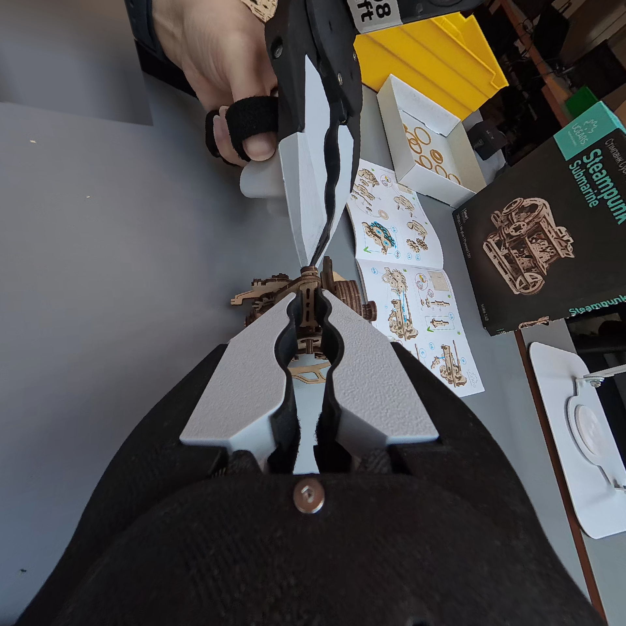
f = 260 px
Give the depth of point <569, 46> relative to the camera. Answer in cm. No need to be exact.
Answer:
473 cm.
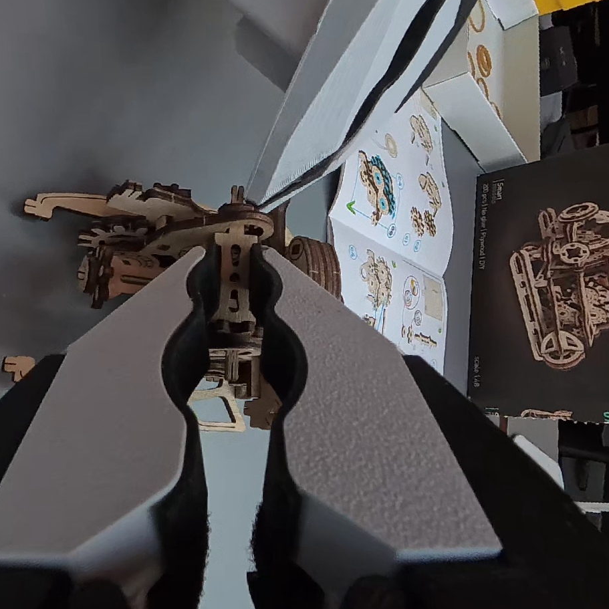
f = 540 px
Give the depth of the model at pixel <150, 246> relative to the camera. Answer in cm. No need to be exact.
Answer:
14 cm.
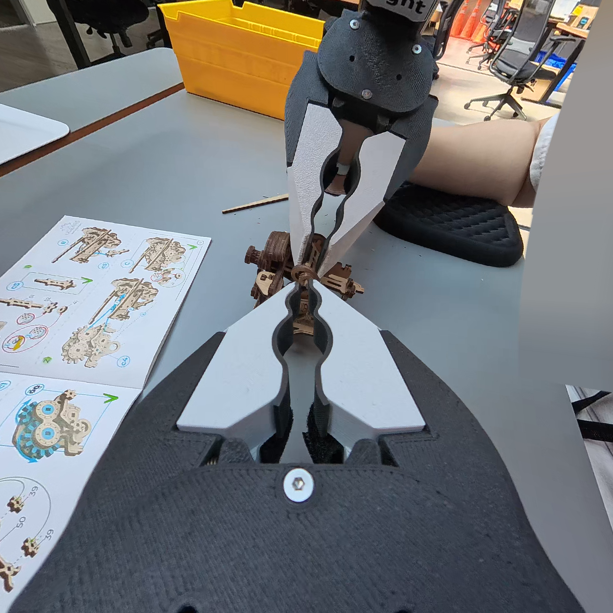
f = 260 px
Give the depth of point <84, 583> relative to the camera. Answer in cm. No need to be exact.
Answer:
4 cm.
